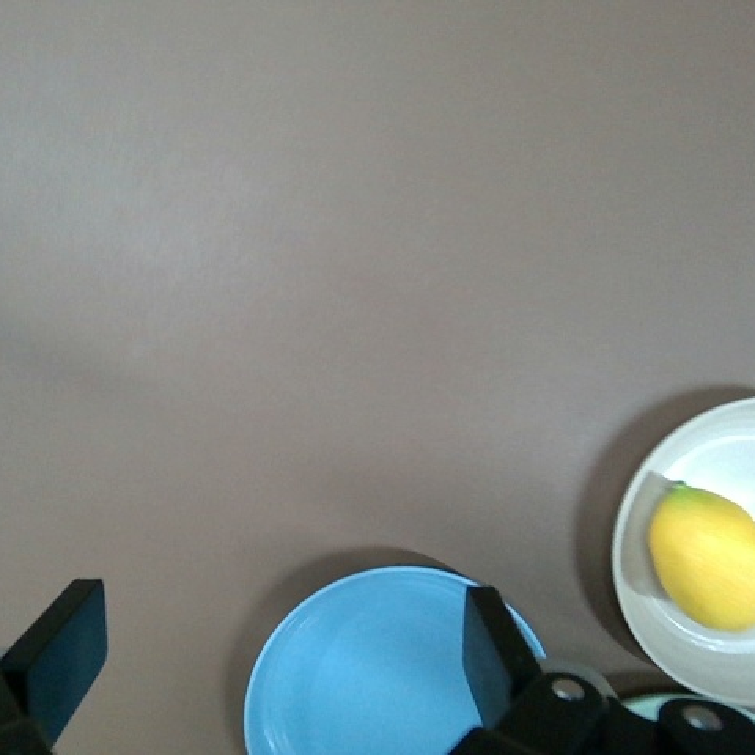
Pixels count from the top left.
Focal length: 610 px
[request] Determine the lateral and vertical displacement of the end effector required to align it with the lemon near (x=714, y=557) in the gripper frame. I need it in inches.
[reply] 9.3 in right / 2.1 in down
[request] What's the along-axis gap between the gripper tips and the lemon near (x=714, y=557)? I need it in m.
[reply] 0.182 m
